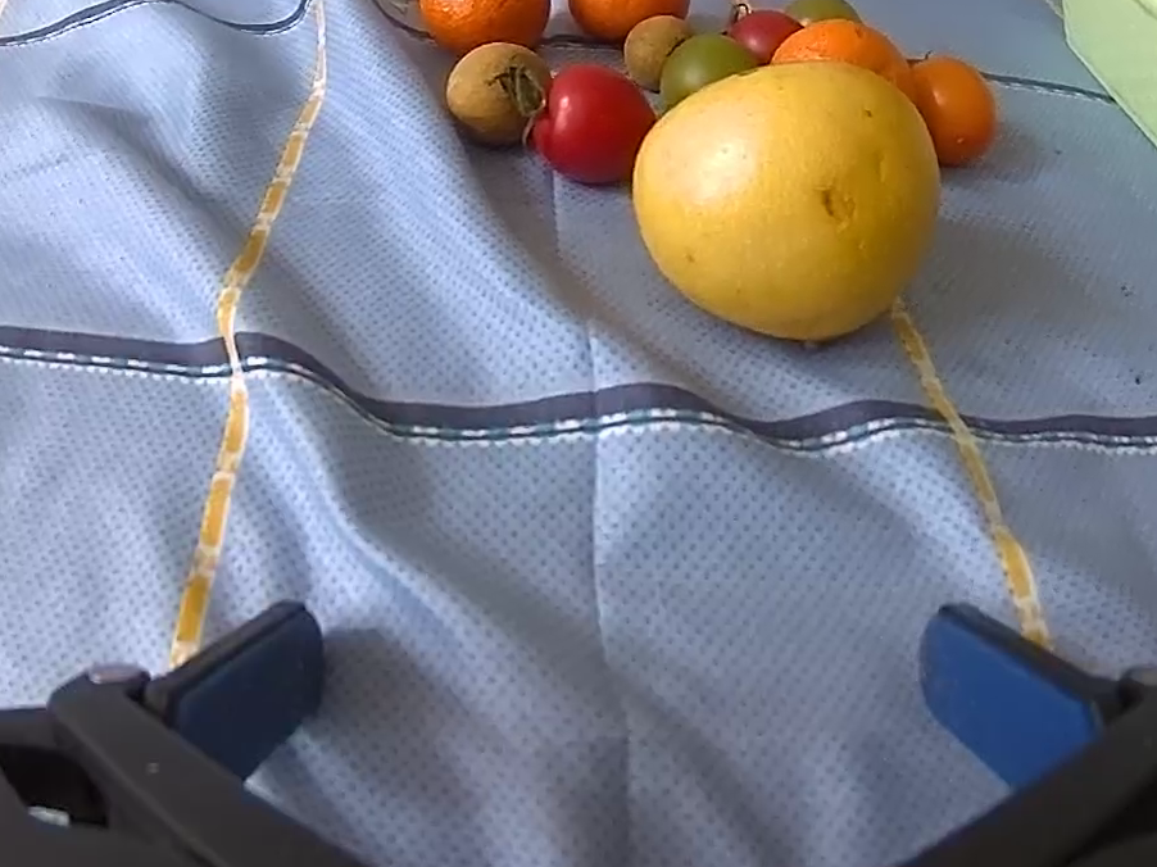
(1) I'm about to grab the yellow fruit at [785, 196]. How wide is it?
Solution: 5.8 cm
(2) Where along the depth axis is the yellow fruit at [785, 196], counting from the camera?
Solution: 16.4 cm
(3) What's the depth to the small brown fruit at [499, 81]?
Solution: 22.6 cm
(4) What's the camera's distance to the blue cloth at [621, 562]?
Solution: 16.1 cm
